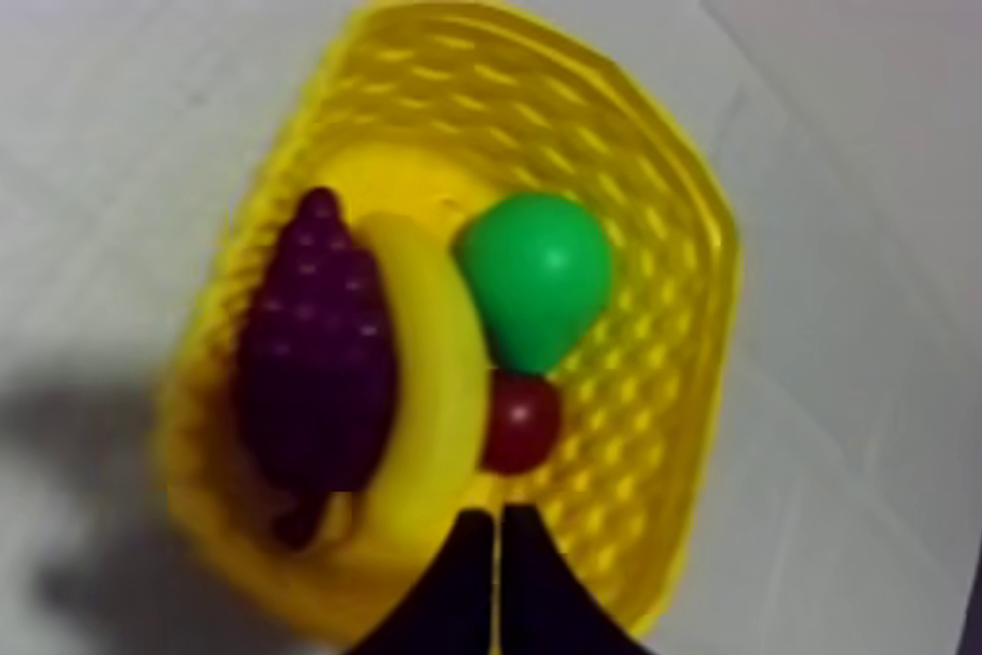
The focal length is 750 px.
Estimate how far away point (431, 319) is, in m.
0.273
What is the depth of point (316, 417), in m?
0.240
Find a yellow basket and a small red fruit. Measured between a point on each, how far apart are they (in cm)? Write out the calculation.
Yellow basket: pixel (675, 250), depth ≈ 30.4 cm
Small red fruit: pixel (519, 423), depth ≈ 29.5 cm
Offset across the image ≈ 9.5 cm
Depth offset = 30.4 - 29.5 = 0.9 cm
Distance = √(offset across the image² + depth offset²) = √(9.5² + 0.9²) = 9.5 cm
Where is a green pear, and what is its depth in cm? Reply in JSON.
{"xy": [531, 269], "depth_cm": 29.0}
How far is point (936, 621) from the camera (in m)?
0.526
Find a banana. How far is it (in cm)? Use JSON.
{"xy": [429, 402], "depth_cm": 26.6}
